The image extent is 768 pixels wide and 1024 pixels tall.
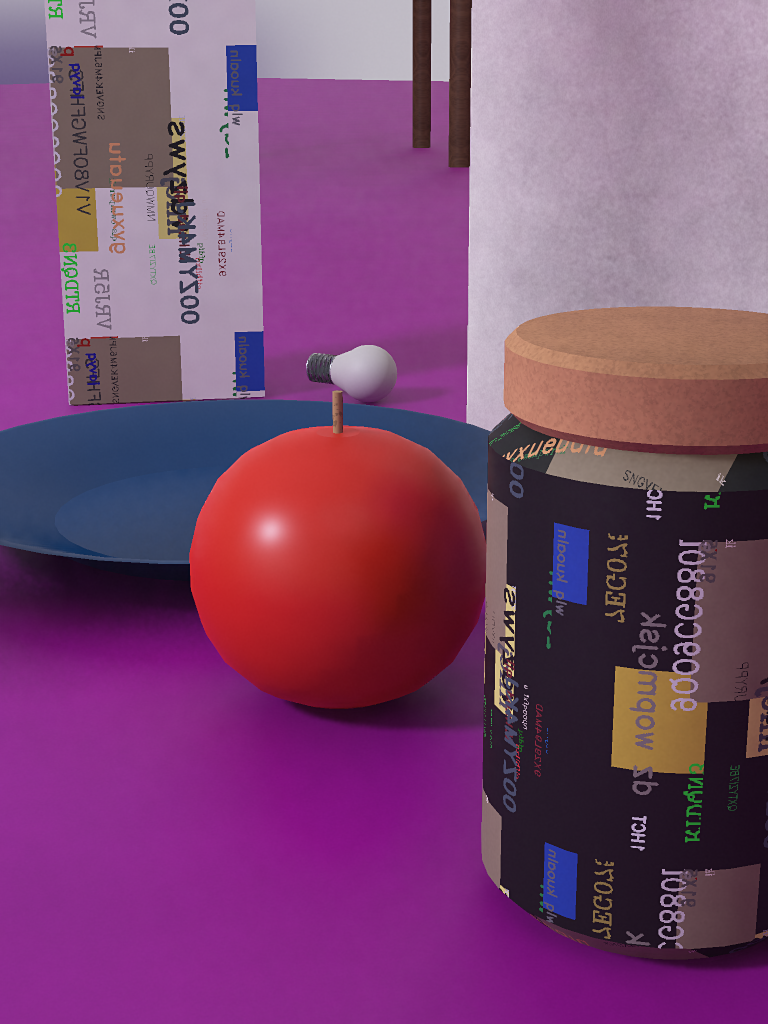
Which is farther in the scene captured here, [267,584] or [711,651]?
[267,584]

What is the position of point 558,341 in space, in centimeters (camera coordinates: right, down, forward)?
(3.0, -3.0, 27.7)

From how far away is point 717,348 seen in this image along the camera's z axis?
27.1cm

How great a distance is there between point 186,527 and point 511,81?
0.228 meters

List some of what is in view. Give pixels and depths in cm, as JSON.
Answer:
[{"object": "jar", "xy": [630, 630], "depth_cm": 26.7}]

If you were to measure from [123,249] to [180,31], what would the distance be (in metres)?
0.098

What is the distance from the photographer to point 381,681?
0.375m

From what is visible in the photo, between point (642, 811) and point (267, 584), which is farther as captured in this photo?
point (267, 584)

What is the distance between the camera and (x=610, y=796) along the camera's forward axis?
0.277 meters

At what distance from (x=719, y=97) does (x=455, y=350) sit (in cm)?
33.4

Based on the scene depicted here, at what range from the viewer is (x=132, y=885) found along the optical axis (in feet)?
1.036

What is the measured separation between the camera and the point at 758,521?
0.261m

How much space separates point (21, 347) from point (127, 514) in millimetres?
347

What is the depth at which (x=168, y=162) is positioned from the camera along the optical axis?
2.307 ft

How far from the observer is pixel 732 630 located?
0.266 m

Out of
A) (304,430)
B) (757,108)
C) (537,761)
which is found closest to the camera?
(537,761)

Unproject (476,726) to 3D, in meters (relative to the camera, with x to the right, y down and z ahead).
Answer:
(0.023, 0.052, 0.388)

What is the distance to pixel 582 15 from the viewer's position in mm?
582
